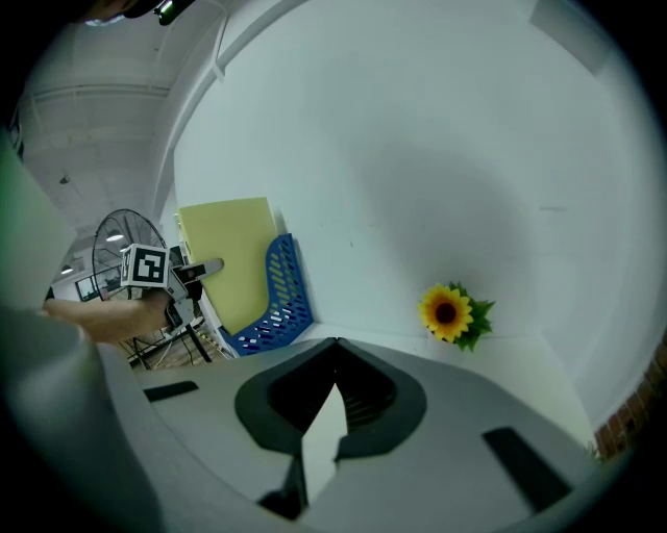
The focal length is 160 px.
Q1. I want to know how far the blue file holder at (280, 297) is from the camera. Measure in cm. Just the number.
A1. 40.6

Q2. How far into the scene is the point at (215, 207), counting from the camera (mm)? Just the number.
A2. 287

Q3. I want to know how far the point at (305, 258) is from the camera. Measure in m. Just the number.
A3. 0.455

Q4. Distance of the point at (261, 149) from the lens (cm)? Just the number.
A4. 42.3

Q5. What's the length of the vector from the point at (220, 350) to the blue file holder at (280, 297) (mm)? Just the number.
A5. 1829

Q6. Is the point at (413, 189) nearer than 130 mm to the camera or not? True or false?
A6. False.

